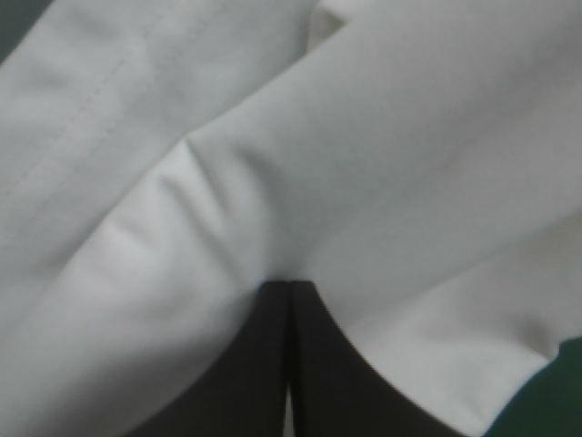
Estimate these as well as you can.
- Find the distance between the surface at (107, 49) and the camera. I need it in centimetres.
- 10.2 cm
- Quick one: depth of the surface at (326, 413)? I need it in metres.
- 0.063 m
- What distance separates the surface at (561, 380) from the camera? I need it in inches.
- 7.5 in
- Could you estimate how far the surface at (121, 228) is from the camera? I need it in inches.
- 4.2 in
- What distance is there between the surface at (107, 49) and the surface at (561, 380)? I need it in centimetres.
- 20.9 cm
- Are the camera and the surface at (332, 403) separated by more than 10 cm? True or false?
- False
